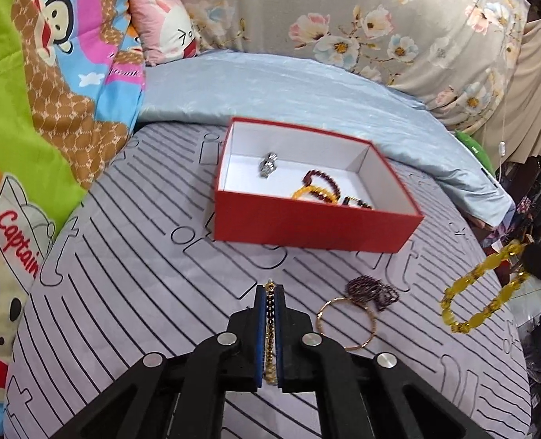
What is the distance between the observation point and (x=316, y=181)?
0.351 metres

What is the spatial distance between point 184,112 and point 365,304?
426mm

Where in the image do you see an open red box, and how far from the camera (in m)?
[309,226], 0.233 m

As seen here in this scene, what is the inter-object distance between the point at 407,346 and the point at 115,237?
32.4 centimetres

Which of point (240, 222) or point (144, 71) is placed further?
point (144, 71)

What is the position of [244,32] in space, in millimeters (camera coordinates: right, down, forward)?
(-121, -877, 870)

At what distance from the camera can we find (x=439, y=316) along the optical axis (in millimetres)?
218

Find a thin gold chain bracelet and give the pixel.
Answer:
(269, 339)

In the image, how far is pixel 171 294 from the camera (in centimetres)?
19.2

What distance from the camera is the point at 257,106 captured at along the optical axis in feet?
1.487

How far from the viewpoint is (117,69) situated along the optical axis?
429 millimetres

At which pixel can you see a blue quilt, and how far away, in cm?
(289, 89), 61.0 cm

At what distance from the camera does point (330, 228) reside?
0.236 m

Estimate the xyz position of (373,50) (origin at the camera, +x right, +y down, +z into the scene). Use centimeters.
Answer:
(50.6, -83.9, 89.3)

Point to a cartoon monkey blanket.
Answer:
(15, 151)

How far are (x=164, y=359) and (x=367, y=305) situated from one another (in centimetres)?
20.9

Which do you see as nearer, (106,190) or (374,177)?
(106,190)

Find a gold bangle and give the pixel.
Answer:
(346, 324)

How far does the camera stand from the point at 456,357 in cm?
17.9

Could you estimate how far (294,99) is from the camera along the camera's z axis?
53.9 cm

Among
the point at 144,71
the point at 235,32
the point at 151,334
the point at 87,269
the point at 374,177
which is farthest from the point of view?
the point at 235,32

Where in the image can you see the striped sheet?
[132,269]

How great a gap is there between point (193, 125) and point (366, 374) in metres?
0.461
